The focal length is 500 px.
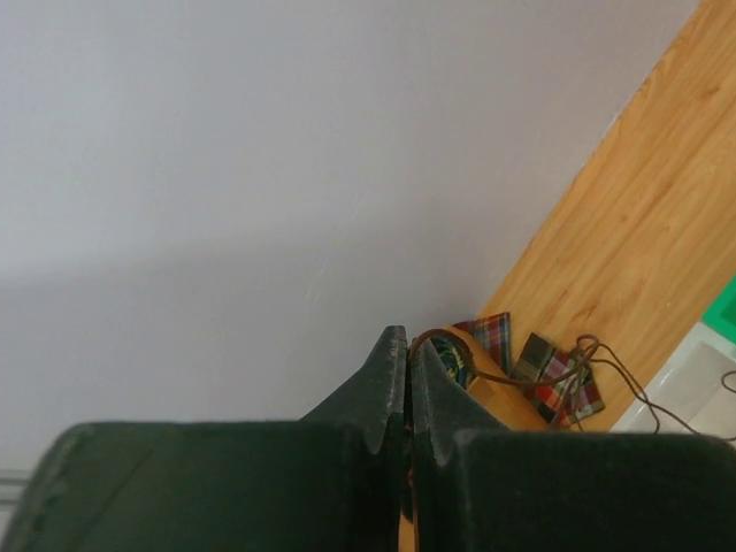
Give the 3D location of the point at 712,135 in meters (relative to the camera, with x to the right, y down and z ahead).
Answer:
(0.340, -0.140, 0.460)

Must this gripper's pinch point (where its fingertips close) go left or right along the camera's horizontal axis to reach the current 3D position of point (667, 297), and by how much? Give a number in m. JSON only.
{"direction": "right", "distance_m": 0.276}

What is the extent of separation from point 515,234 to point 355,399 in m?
0.562

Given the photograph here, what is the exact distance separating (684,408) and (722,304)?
0.102 metres

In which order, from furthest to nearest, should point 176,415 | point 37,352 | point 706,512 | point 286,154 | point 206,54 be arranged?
point 176,415, point 37,352, point 286,154, point 206,54, point 706,512

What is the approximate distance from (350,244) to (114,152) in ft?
0.783

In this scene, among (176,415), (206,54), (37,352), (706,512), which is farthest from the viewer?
(176,415)

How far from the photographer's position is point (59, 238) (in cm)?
47.1

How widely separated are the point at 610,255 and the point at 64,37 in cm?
53.2

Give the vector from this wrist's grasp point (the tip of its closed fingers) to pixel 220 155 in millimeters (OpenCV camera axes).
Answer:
(-147, -130, 322)

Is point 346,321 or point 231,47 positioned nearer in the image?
point 231,47

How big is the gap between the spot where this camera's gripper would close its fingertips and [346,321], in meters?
0.468

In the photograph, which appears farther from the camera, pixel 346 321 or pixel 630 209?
pixel 346 321

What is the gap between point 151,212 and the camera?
18.96 inches

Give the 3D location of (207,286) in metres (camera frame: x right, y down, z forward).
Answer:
(-0.167, 0.012, 0.538)

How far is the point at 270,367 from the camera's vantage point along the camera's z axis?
61.7 centimetres

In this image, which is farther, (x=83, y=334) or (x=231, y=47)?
(x=83, y=334)

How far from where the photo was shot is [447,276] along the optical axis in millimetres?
621

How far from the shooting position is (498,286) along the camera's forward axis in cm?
65.2

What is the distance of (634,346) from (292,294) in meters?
0.365

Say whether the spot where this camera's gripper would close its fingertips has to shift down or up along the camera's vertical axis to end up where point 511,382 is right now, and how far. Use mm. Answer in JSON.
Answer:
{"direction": "down", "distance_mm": 102}

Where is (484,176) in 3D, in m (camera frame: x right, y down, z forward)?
(0.134, -0.114, 0.560)

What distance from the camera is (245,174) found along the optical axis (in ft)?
1.595

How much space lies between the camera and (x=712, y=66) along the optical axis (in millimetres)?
481

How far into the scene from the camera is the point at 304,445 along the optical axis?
0.112ft

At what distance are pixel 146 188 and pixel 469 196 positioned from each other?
33.3 cm

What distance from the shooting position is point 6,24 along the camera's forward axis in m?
0.382
